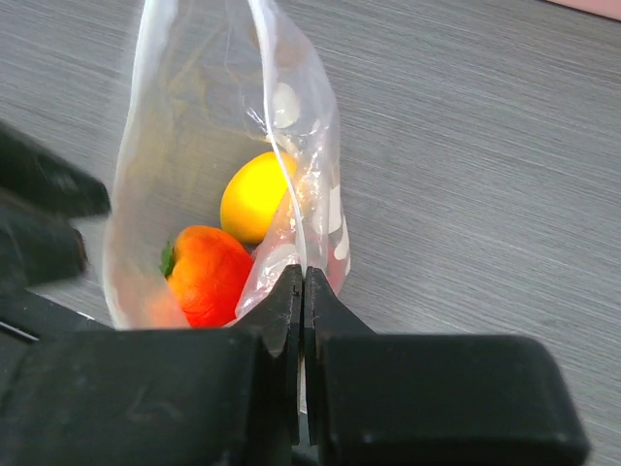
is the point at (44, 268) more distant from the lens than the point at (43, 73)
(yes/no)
no
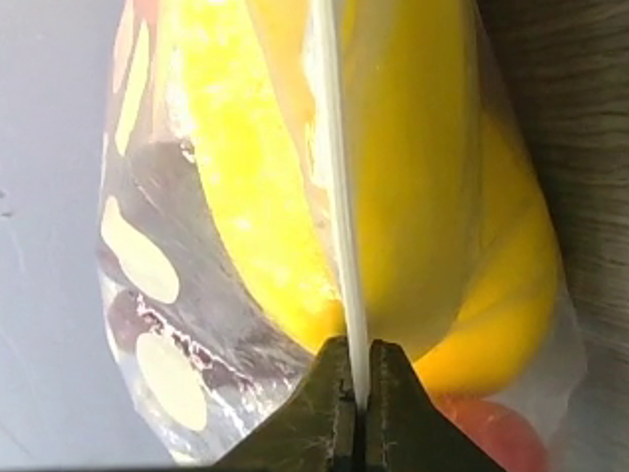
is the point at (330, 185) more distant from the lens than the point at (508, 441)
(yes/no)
no
